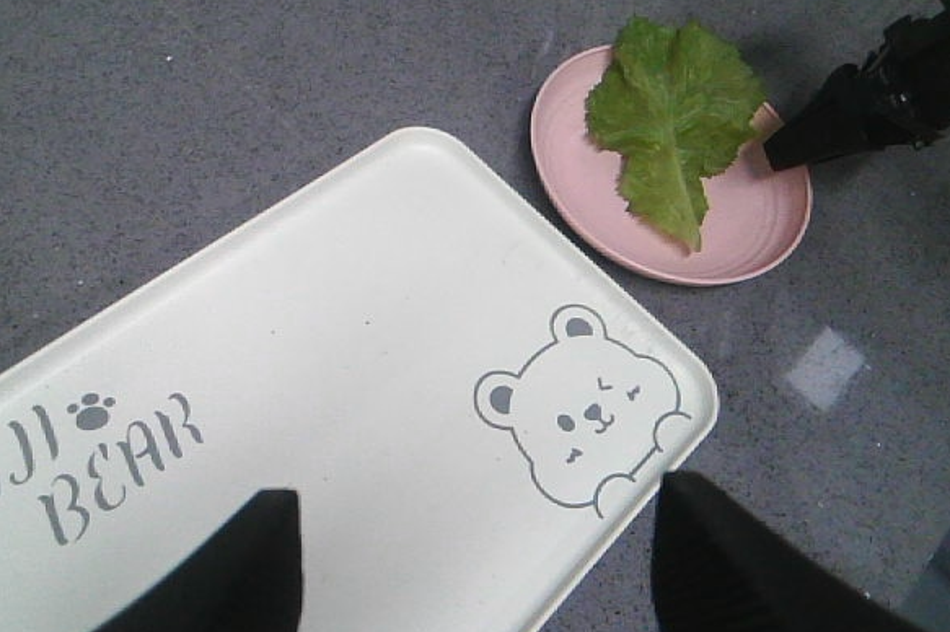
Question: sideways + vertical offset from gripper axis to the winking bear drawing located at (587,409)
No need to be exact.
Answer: Right: 7 cm, then down: 14 cm

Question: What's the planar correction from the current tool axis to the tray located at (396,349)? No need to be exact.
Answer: Left: 4 cm, then down: 11 cm

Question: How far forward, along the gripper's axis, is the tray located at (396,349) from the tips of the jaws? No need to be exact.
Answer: About 32 cm

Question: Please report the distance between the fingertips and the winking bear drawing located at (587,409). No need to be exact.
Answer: About 35 cm

